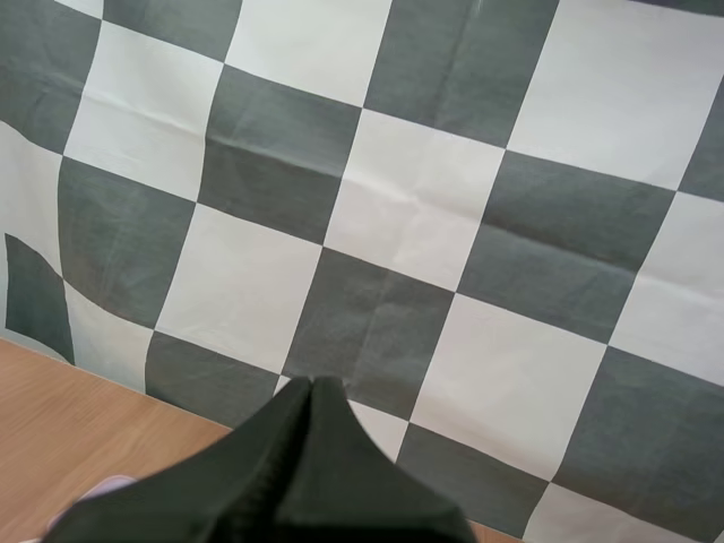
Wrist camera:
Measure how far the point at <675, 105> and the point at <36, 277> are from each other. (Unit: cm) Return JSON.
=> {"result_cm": 72.4}
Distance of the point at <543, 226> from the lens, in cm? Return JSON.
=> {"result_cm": 43.9}
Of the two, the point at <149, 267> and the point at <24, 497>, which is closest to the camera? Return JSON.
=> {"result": "point at <24, 497>"}
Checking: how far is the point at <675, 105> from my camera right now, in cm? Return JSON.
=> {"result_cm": 40.1}
